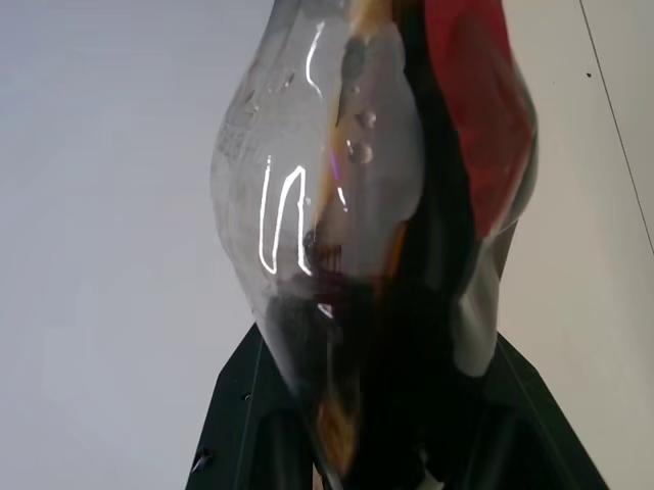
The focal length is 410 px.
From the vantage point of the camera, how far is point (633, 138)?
23.1 centimetres

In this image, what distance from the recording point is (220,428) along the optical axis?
61 millimetres

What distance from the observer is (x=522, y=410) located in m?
0.066

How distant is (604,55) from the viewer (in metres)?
0.248

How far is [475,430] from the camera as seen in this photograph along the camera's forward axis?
0.224ft

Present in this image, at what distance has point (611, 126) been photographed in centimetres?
24.2

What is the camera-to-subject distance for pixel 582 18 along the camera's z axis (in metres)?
0.259

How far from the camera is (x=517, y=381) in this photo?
72 mm

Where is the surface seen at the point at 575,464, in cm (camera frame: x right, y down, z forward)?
(3.7, 3.2, 5.9)

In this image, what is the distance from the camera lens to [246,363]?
0.072 metres
